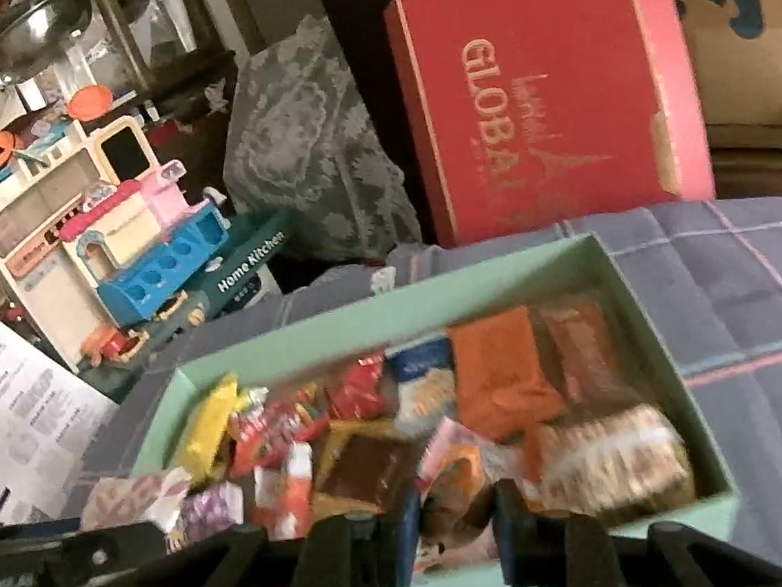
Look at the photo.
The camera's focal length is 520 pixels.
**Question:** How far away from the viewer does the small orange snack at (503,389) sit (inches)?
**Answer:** 12.6 inches

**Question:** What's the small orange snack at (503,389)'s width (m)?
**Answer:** 0.059 metres

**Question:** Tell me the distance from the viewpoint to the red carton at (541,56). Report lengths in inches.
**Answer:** 19.4 inches

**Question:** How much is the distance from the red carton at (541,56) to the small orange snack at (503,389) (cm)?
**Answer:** 40.5 centimetres

